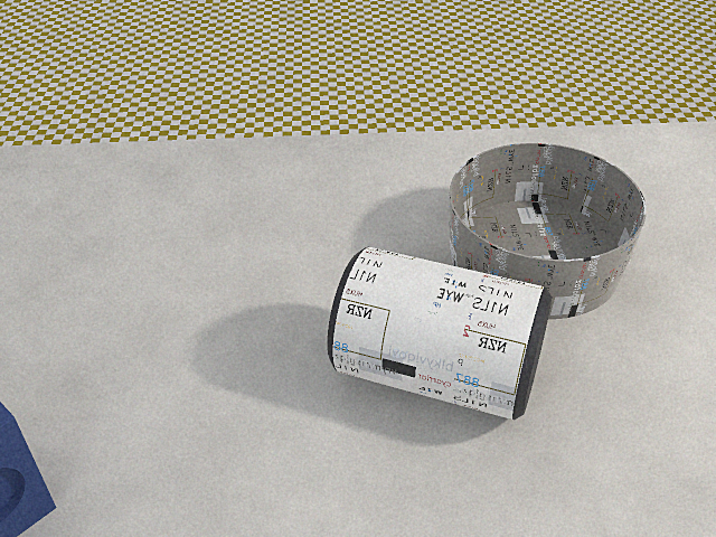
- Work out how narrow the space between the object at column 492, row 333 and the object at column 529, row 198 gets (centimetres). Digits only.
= 2
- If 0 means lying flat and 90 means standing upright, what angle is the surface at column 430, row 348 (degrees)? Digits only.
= 59
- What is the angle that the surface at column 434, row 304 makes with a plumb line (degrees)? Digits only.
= 66
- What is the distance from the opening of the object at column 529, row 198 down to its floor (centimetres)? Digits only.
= 5
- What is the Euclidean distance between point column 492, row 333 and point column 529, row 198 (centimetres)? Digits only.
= 21
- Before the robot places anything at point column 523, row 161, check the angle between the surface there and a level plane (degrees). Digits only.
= 87
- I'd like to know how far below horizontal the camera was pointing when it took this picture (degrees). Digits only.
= 42
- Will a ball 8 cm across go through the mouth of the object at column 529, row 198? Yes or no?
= Yes
